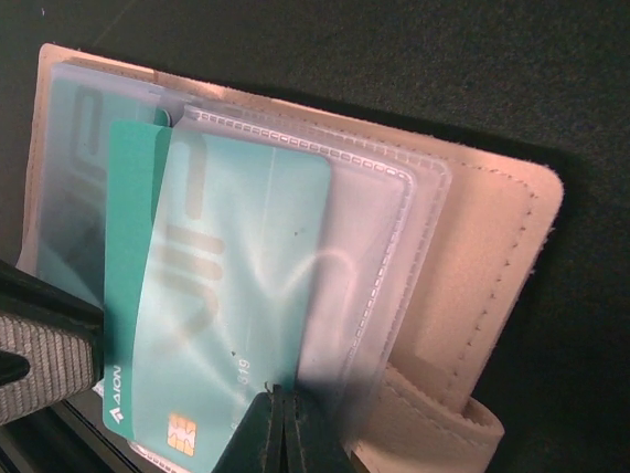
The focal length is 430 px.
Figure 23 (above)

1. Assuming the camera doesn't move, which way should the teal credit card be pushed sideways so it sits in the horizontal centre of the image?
right
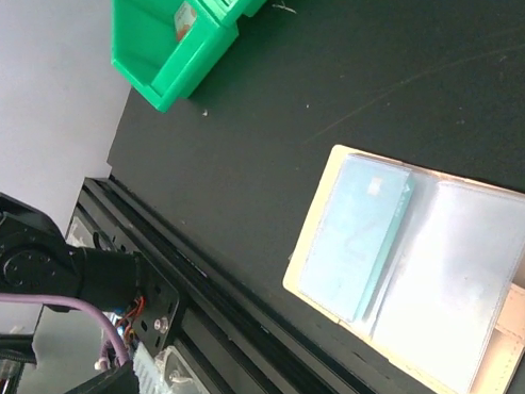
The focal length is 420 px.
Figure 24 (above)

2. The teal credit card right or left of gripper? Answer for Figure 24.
right
